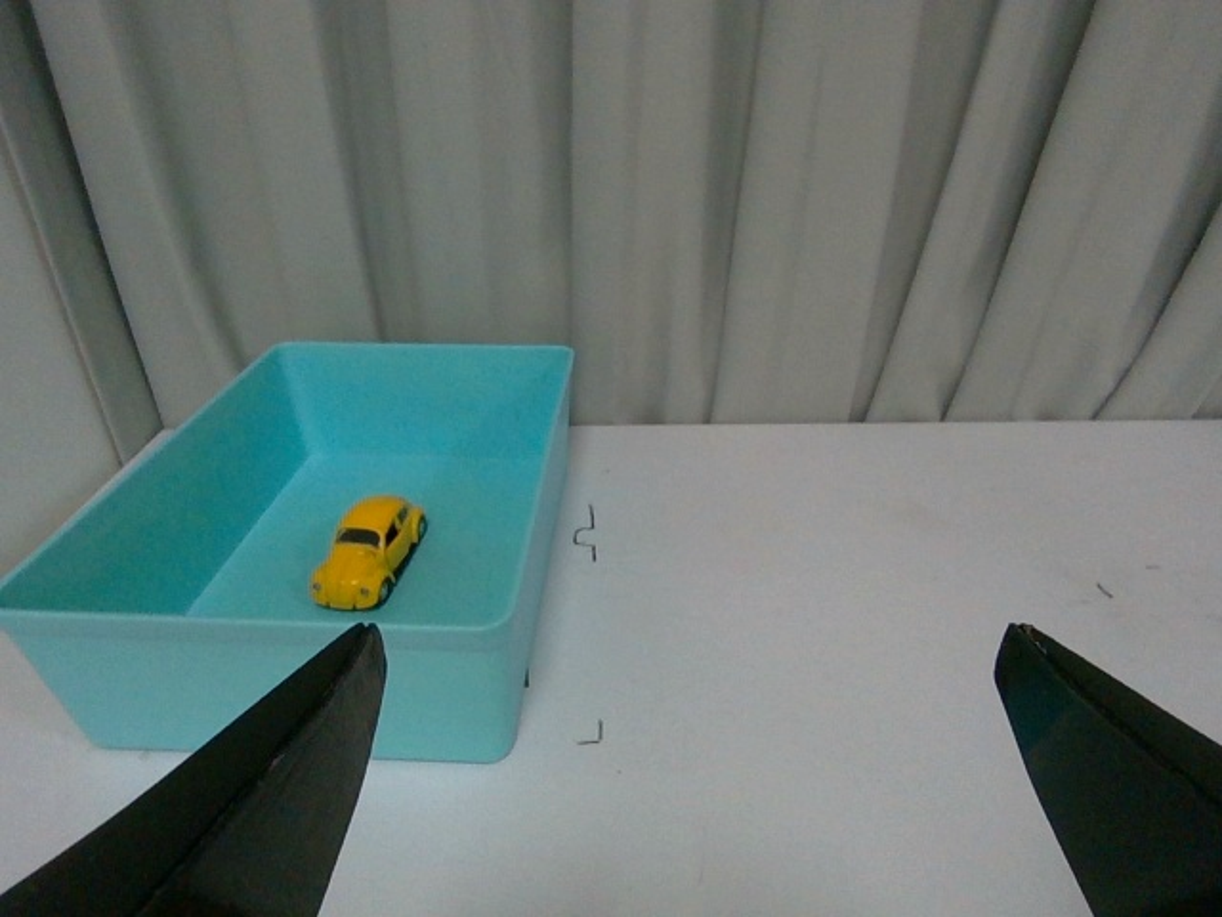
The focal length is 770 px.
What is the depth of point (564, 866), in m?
0.334
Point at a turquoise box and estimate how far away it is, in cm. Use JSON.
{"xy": [226, 514], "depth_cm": 51.1}
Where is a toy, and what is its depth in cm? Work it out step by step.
Pixel: (379, 533)
Edge pixels: (335, 609), (400, 496)
Apparent size = √((400 - 335)² + (609 - 496)²) = 130 px
Real size ≈ 8.1 cm
Distance from the camera = focal length · real size / apparent size = 770 · 8.1 / 130 = 48.0 cm
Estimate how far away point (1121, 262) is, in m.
0.567
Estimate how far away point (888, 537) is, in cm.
55.8
